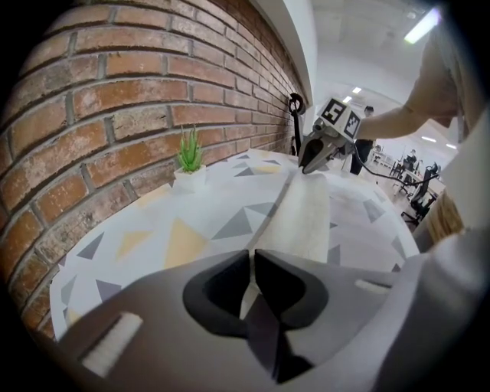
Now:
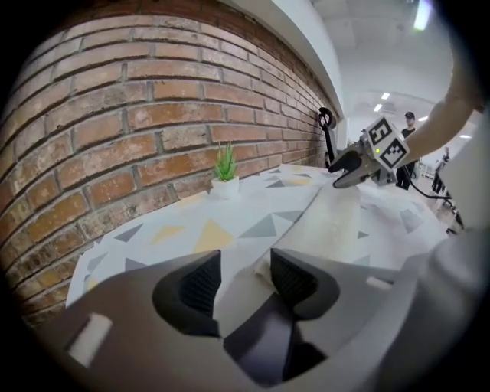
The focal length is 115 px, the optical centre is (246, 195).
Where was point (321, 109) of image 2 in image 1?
[292, 95]
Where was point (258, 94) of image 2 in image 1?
[230, 72]
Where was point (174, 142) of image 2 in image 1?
[128, 129]
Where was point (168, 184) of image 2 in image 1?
[123, 180]
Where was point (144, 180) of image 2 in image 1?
[96, 180]
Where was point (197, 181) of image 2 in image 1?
[158, 172]
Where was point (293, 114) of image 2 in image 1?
[265, 97]
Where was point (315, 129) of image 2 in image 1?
[284, 113]
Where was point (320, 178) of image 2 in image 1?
[288, 165]
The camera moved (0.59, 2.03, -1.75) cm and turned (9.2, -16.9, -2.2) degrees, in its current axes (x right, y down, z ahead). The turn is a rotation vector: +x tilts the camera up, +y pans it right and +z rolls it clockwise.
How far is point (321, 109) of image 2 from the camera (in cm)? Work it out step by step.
Same point in image 1: (292, 95)
Lens distortion: too large to triangulate
Estimated depth ≈ 71.0 cm
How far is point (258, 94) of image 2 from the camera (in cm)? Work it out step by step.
Same point in image 1: (230, 72)
Lens distortion: too large to triangulate
Estimated depth ≈ 33.5 cm
